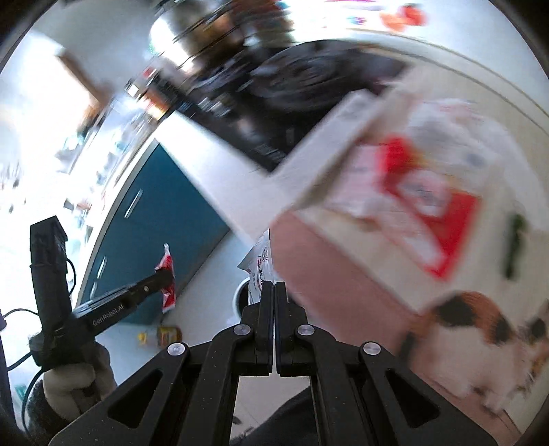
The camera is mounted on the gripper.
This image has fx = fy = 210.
- Report the depth value at the spot at (x=134, y=143). Answer in metres.
= 0.711
- So how far away from us is the spot at (x=406, y=137) in this picture (metres)?
= 0.230
- Who's farther from the camera here, the spot at (x=225, y=354) or the spot at (x=160, y=258)?
= spot at (x=160, y=258)
